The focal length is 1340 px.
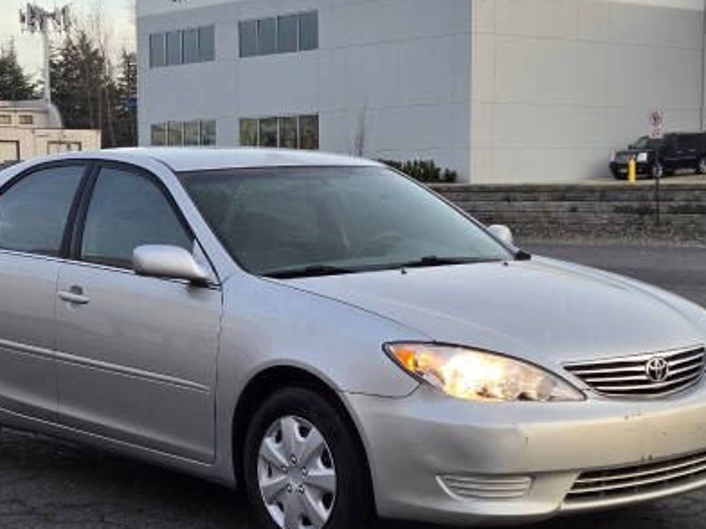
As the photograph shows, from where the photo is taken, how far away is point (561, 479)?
14.9 feet

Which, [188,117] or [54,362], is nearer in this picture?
[54,362]

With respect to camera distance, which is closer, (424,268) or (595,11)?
(424,268)

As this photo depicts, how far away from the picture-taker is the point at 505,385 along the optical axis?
455 cm

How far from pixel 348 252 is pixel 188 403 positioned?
93 centimetres

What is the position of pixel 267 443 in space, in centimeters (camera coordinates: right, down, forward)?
(-32, 67, 498)

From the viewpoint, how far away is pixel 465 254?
5841 mm

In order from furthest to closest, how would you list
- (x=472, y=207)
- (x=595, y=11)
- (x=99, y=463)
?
(x=595, y=11) > (x=472, y=207) > (x=99, y=463)

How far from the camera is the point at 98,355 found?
5.71 meters

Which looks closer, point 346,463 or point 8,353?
point 346,463

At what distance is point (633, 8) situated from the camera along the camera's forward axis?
52.1 m

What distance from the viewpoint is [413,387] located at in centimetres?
456

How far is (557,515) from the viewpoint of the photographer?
4579 mm

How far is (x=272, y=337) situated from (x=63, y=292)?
1387 millimetres

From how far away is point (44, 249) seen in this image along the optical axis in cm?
624

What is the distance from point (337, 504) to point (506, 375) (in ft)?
2.54

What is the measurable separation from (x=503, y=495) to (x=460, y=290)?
91cm

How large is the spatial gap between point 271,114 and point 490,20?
11290 mm

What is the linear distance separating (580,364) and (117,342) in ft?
6.66

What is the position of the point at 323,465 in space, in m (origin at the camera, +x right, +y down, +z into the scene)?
(-0.11, 0.73, 4.83)

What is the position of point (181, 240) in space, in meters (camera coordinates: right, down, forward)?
(-0.72, -0.10, 5.62)

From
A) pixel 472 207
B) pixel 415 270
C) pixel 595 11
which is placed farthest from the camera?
pixel 595 11

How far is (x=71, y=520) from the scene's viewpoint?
5.65m
